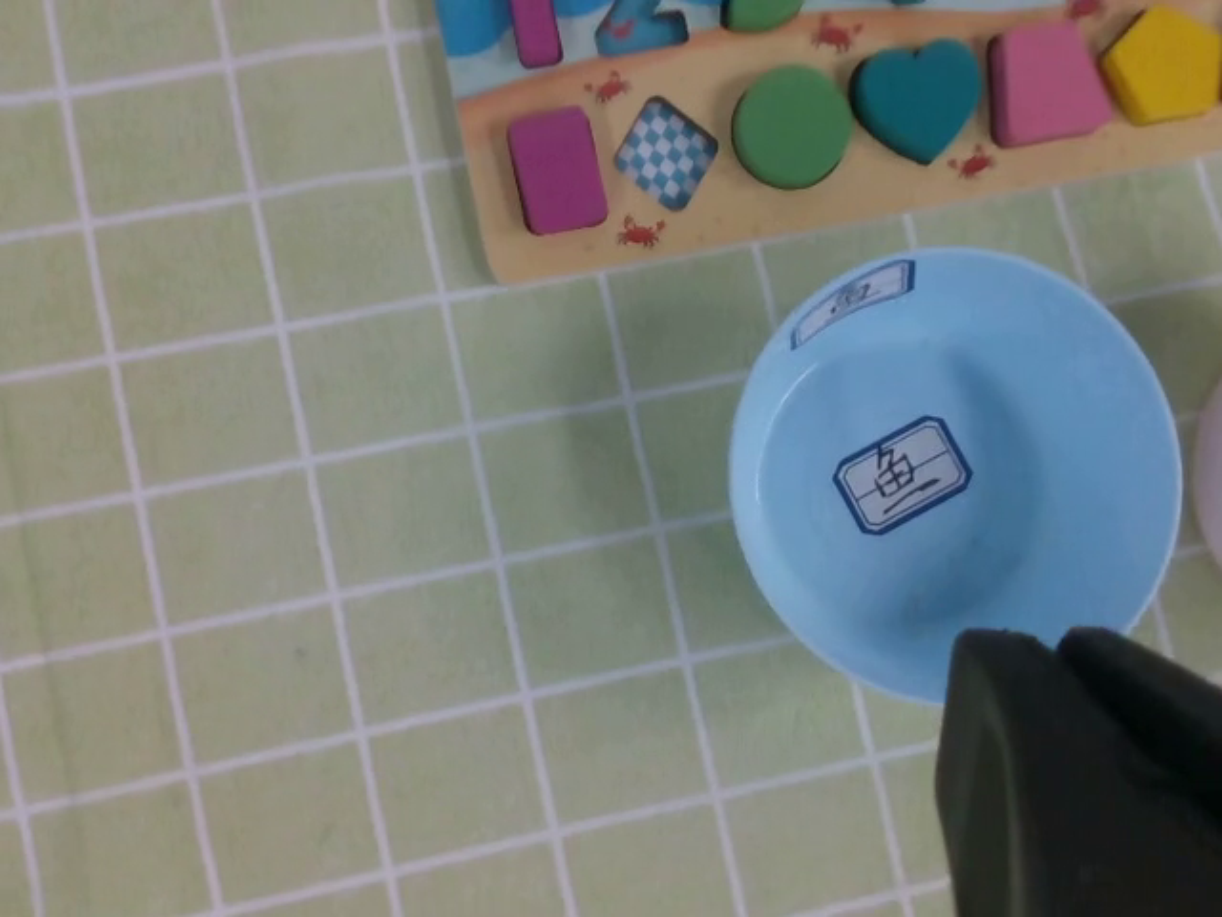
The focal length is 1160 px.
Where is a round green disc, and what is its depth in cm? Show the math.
Location: (795, 115)
Edge pixels: (752, 175), (830, 81)
Size in pixels = √((830 - 752)² + (175 - 81)²) = 122 px
Real size ≈ 3.8 cm
Distance from the camera = focal length × real size / size in pixels = 1160 × 3.8 / 122 = 36.1 cm
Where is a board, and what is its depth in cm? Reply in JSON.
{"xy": [697, 77], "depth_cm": 36.3}
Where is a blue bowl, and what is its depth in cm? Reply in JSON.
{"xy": [957, 449], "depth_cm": 35.6}
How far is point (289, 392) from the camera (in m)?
0.354
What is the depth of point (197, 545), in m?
0.349
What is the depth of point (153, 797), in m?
0.342
